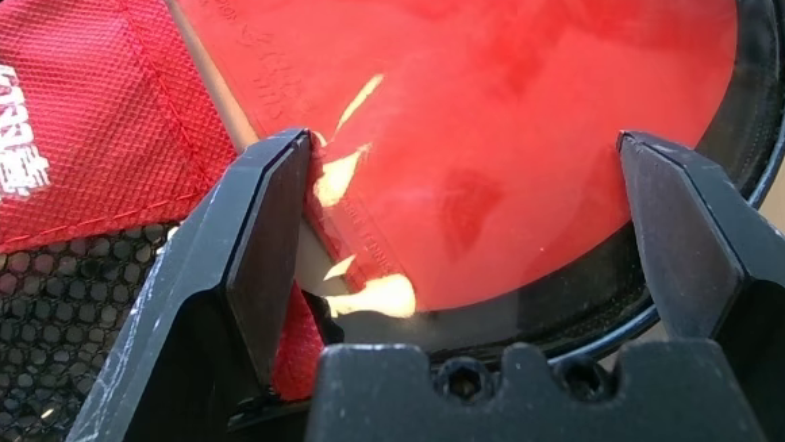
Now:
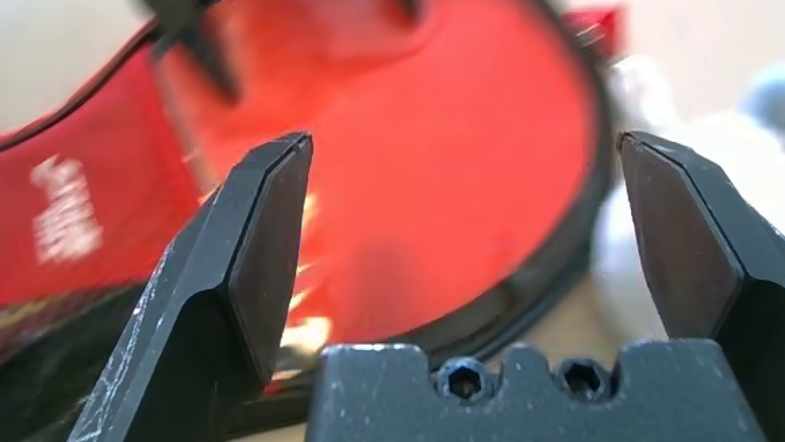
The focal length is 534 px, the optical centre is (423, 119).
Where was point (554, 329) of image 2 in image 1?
hidden
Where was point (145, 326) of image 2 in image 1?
on the gripper
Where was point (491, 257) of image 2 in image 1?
hidden
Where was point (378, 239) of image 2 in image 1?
[481, 155]
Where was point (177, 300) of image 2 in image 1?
on the gripper
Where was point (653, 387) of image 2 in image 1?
on the gripper
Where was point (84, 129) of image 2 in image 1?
[25, 15]
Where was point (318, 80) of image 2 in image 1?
out of view
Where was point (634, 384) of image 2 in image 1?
on the gripper
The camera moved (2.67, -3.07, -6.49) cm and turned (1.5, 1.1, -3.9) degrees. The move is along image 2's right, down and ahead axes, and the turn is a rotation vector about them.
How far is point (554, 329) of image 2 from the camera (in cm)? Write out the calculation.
Match in image 1: hidden, so can't triangulate
Depth by eye: about 19.7 cm
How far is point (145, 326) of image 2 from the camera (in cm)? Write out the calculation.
Match in image 1: it moves with the camera, so can't triangulate
Depth by eye: about 6.5 cm
